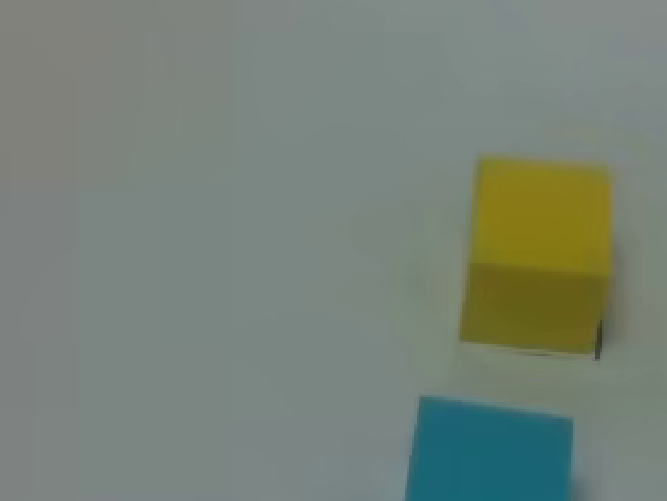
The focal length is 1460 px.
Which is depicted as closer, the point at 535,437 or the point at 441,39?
the point at 535,437

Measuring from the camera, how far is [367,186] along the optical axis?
47.3 cm

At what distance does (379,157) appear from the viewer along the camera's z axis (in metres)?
0.482

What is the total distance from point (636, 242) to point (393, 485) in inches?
4.74

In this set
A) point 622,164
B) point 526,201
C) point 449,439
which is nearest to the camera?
point 449,439

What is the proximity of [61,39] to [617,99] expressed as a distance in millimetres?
192

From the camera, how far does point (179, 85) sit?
500mm

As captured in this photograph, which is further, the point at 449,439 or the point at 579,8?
the point at 579,8

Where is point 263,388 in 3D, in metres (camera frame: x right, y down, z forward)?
(-0.020, 0.040, 0.421)

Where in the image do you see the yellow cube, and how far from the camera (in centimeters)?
(540, 254), 41.0 centimeters

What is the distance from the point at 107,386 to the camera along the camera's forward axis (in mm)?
420

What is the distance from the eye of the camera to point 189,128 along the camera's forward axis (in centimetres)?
48.7

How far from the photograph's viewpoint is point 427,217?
1.528 feet

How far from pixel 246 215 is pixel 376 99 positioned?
68 mm

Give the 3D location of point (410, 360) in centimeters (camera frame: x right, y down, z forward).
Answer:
(2.3, 3.2, 42.9)

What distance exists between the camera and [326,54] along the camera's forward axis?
512mm

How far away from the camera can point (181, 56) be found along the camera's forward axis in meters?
0.508

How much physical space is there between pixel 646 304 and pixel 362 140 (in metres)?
0.109
